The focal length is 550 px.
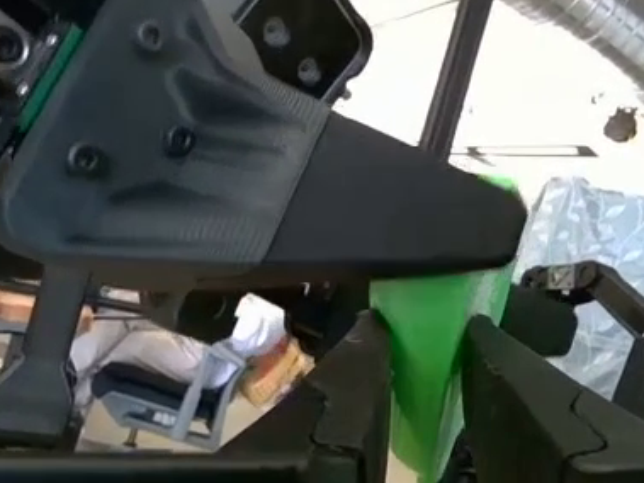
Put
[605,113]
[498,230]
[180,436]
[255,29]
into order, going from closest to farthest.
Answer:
[498,230] → [255,29] → [180,436] → [605,113]

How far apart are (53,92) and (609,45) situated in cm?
351.7

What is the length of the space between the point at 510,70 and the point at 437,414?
11.663 feet

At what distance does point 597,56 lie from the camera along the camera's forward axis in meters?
3.136

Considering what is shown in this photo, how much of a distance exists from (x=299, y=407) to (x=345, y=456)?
0.014m

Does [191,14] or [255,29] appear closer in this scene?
[191,14]

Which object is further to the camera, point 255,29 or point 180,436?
point 180,436

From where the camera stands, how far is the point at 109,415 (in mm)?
1994

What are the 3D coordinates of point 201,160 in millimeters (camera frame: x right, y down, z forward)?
(-22, -15, 102)

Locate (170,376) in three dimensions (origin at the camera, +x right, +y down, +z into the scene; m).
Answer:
(-0.540, 0.488, 2.026)

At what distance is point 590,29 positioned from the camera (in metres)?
2.924

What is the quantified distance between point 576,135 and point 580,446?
411.2cm

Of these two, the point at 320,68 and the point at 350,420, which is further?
the point at 320,68

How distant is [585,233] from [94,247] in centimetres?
259.8

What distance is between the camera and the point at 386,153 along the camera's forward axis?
9.2 centimetres

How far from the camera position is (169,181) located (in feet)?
0.336

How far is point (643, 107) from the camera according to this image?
135.89 inches

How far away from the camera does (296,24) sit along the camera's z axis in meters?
0.179

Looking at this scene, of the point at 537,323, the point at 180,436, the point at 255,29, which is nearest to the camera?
the point at 537,323

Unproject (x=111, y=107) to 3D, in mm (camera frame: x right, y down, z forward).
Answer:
(-36, -23, 100)

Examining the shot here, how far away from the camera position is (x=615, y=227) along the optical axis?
239.4 centimetres

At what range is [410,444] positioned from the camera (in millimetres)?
101

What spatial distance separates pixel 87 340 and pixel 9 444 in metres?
1.561
